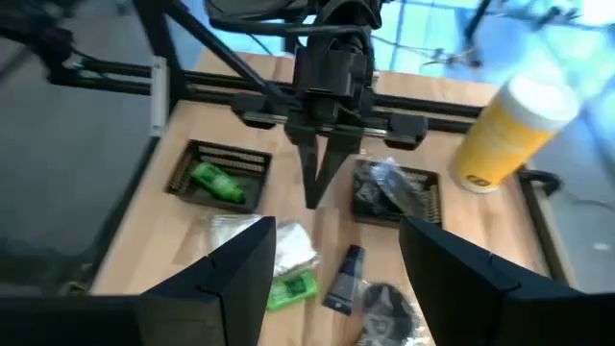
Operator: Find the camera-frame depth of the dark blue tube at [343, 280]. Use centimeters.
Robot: roughly 47.7 cm
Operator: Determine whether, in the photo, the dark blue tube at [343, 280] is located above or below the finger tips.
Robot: below
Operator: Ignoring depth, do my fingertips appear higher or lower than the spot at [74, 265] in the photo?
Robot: higher
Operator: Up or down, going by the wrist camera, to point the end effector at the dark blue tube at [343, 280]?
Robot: down
